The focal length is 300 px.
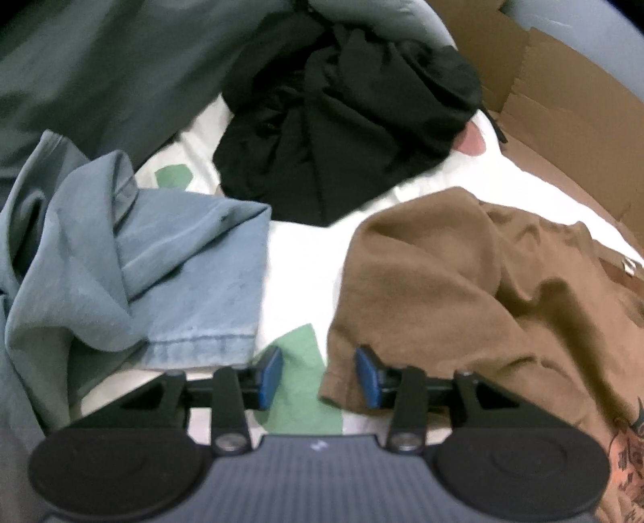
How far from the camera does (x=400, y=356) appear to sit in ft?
0.489

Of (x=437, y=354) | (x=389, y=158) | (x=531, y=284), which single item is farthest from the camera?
(x=389, y=158)

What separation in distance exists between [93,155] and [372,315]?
0.271 meters

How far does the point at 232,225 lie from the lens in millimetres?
197

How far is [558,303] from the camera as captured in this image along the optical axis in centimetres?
16.2

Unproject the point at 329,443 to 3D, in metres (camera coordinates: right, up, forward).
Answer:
(0.003, -0.034, 0.061)

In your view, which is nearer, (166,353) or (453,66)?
(166,353)

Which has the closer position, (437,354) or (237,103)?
(437,354)

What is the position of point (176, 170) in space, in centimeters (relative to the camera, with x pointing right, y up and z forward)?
(-12.8, 10.9, 24.1)

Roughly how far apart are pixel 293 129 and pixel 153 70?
0.479 feet

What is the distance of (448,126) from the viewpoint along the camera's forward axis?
206 mm

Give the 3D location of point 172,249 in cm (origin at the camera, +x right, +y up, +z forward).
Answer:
(-9.3, 2.6, 17.8)

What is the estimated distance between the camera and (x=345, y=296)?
0.522 feet

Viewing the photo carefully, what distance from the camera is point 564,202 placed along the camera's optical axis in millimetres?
220

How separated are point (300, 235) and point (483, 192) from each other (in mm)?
167

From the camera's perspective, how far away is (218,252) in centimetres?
19.0

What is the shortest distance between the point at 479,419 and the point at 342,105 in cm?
22.7

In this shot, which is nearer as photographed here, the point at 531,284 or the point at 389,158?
the point at 531,284

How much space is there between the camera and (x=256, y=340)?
16.9 cm

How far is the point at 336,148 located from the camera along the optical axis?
20.9cm

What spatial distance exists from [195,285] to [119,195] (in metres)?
0.101

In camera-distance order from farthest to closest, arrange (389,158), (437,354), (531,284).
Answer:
(389,158) > (531,284) > (437,354)

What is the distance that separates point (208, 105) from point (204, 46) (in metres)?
0.064
